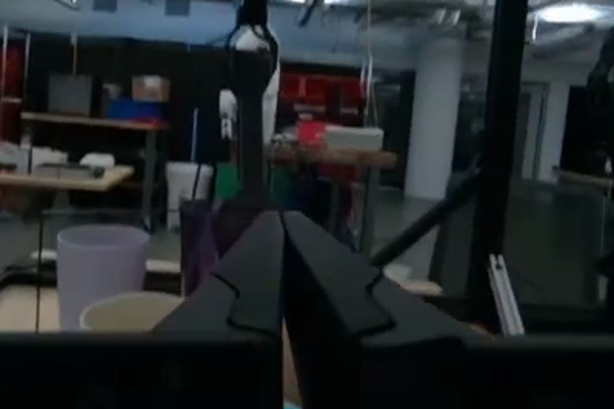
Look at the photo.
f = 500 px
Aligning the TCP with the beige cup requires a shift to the left.
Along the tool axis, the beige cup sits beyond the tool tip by twenty centimetres.
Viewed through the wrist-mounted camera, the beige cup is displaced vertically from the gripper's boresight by eighteen centimetres down.
